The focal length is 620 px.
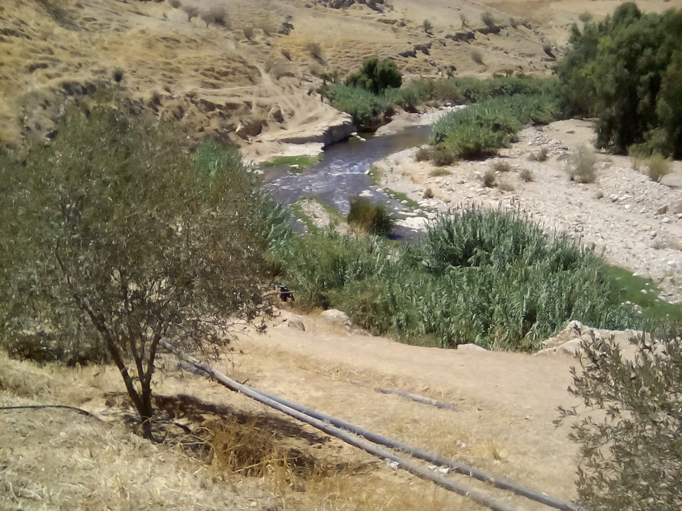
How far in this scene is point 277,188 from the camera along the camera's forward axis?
21.5m

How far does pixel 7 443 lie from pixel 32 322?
4.55ft

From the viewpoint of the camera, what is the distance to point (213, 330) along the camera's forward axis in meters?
5.04

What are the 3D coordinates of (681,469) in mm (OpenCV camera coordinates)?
(1605, 1012, 2920)

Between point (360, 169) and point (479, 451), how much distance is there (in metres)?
19.8

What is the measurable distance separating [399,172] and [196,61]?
1365cm

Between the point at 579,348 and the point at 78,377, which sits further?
the point at 579,348

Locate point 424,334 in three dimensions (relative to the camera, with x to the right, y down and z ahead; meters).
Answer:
(1.33, 1.25, 9.84)

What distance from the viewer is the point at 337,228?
17188 mm

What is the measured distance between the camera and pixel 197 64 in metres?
30.8

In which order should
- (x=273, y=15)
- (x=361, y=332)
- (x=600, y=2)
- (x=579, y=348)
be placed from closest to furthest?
(x=579, y=348)
(x=361, y=332)
(x=273, y=15)
(x=600, y=2)

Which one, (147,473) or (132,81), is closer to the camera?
(147,473)

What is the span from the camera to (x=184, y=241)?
4633 millimetres

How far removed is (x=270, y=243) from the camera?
1328 centimetres

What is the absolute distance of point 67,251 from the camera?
168 inches

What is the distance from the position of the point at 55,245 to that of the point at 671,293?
11476 mm

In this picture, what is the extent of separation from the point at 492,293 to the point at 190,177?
6698mm

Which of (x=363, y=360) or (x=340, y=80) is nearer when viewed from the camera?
(x=363, y=360)

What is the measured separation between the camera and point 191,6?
1700 inches

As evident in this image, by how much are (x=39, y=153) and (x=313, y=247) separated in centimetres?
831

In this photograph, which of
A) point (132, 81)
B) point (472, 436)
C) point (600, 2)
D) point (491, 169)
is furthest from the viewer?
point (600, 2)

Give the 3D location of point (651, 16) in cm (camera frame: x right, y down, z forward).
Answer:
(1158, -891, 2306)

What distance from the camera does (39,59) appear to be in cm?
2362
